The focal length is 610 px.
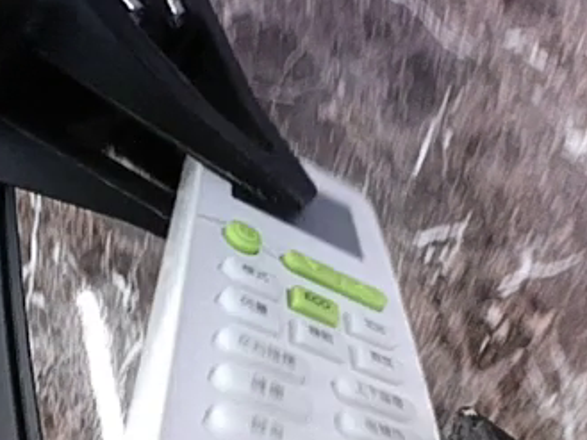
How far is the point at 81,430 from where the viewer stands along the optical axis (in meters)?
0.400

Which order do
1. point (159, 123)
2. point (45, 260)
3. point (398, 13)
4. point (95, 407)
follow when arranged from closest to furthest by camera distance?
point (159, 123) → point (95, 407) → point (45, 260) → point (398, 13)

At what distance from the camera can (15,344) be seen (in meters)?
0.436

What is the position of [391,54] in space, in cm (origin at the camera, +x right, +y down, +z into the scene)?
(8.9, -14.2, 51.9)

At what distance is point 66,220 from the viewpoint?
1.554 ft

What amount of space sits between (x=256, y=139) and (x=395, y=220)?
1.008 feet

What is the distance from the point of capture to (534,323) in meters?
0.408

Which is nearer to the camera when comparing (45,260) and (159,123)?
(159,123)

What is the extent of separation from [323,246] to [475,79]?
1.331ft

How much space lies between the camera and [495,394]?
390 millimetres

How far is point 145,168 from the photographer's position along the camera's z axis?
0.174 m

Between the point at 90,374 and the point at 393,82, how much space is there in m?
0.335

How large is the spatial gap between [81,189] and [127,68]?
0.036 m

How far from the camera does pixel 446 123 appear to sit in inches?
19.03

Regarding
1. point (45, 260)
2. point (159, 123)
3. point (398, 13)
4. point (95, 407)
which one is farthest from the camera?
point (398, 13)

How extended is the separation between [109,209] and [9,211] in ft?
1.250

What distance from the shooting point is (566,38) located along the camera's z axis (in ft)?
1.673

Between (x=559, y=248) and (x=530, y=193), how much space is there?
0.159ft

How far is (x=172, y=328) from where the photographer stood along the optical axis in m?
0.098

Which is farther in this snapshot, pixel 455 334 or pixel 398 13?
pixel 398 13

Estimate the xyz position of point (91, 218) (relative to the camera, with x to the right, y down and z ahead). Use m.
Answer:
(-0.161, 0.000, 0.473)

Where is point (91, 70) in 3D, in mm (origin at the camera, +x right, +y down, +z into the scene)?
(-47, -35, 134)

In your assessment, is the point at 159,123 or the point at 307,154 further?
the point at 307,154
